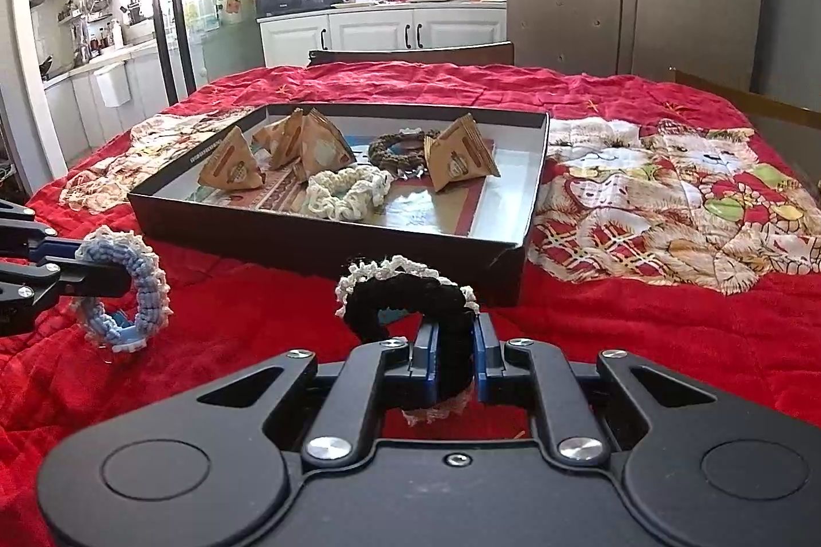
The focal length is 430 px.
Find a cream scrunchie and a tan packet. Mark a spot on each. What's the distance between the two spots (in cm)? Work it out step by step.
Cream scrunchie: at (365, 186), depth ~ 29.6 cm
Tan packet: at (457, 154), depth ~ 32.1 cm
Gap in the image plane ~ 7.0 cm
Depth gap = 32.1 - 29.6 = 2.5 cm
Distance = sqrt(gap in the image plane**2 + depth gap**2) = sqrt(7.0**2 + 2.5**2) = 7.4 cm
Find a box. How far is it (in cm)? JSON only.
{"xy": [480, 250], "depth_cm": 21.4}
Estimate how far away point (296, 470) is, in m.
0.050
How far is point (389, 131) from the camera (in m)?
0.423
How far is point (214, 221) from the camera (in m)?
0.260
